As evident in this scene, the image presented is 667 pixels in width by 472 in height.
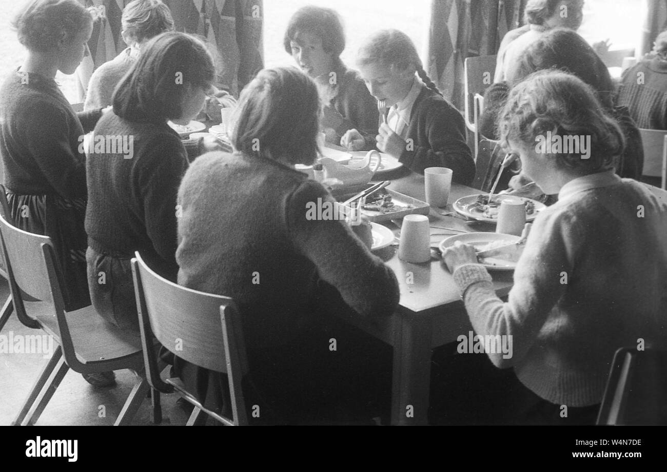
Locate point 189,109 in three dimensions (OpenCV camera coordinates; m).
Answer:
(-0.36, -0.31, 1.77)

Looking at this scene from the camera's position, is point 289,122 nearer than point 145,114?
Yes

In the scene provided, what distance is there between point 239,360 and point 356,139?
1441 millimetres

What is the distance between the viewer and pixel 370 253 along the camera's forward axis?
1367mm

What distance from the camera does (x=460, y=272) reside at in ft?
4.63

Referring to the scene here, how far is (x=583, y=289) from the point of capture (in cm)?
124

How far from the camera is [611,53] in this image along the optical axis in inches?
153

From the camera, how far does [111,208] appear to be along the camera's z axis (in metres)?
1.76

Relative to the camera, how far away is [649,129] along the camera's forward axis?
8.29 feet

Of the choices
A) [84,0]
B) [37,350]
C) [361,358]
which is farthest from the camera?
[84,0]

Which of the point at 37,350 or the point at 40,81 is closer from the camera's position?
the point at 40,81

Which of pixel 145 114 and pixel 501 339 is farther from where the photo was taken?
pixel 145 114

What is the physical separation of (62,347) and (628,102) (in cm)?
221

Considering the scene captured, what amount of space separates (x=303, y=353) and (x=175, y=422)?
0.68 metres

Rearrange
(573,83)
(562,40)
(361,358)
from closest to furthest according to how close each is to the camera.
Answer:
(573,83) → (361,358) → (562,40)

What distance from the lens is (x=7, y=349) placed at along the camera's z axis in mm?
2420

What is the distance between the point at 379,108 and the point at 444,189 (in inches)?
33.5

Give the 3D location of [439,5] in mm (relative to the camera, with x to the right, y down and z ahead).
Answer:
(596, -1297, 4027)

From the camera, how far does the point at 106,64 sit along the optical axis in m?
2.70

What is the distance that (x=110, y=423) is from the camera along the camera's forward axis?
206cm

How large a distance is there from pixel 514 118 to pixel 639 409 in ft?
1.84

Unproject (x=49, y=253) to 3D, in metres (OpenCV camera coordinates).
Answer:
(-0.62, 0.04, 1.57)

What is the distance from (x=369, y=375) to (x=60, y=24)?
4.38 feet
